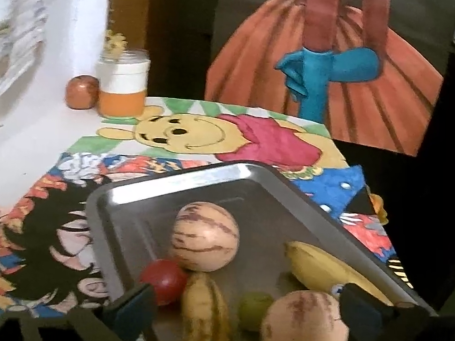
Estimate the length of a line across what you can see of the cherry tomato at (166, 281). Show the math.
Physical span ~ 3.0 cm
Opposite edges: (151, 262), (179, 298)
Span in the image = sqrt((179 - 151)**2 + (298 - 262)**2) = 46 px
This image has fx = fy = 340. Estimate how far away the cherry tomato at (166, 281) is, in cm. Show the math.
Depth = focal length * physical span / span in the image = 340 * 3.0 / 46 = 22.2 cm
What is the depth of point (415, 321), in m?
0.084
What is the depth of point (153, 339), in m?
0.189
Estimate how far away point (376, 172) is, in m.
0.881
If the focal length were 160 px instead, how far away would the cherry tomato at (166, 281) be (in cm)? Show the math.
Depth = focal length * physical span / span in the image = 160 * 3.0 / 46 = 10.4 cm
